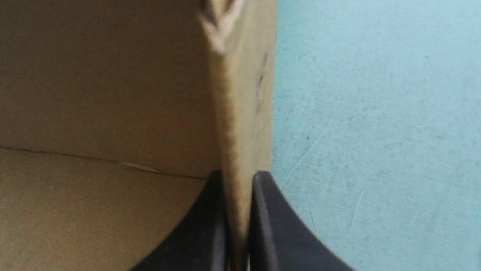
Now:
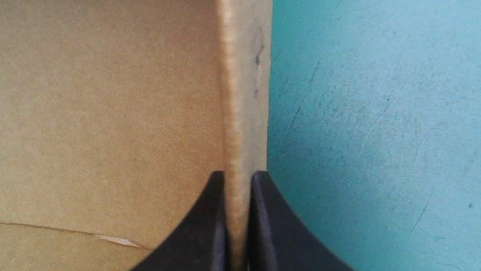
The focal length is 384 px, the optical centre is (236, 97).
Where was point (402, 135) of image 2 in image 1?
[329, 188]
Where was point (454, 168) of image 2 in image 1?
[406, 240]
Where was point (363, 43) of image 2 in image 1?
[274, 67]
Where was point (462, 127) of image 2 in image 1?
[409, 179]
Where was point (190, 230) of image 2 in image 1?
on the gripper
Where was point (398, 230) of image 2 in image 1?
out of view
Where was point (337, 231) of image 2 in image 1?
out of view
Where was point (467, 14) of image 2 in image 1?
[395, 44]
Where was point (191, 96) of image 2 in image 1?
out of view
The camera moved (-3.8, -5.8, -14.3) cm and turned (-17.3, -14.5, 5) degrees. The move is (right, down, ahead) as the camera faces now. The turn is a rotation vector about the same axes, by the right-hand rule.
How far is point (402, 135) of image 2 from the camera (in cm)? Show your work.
Same point in image 1: (329, 188)
Lens distortion: small
Without the rotation = (329, 188) rotated by (17.3, 14.5, -5) degrees = (441, 59)
Parallax in y = 59 - 135 = -76 px
Pixels from centre = 59 - 97 = -38 px
Depth = (focal length * move down - pixels from centre * move ahead) / parallax = (384 * (-5.8) - (-38) * (-14.3)) / (-76) = (-2227.2 - 543.4) / (-76) = -2770.6 / (-76) = 36.5 cm
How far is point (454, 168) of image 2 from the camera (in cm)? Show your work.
Same point in image 1: (406, 240)
Lens distortion: small
Without the rotation = (406, 240) rotated by (17.3, 14.5, -5) degrees = (533, 109)
Parallax in x = 533 - 454 = 79 px
Pixels from centre = 533 - 236 = 297 px
Depth = (focal length * move right - pixels from centre * move ahead) / parallax = (384 * (-3.8) - 297 * (-14.3)) / 79 = (-1459.2 - (-4247.1)) / 79 = 2787.9 / 79 = 35.3 cm
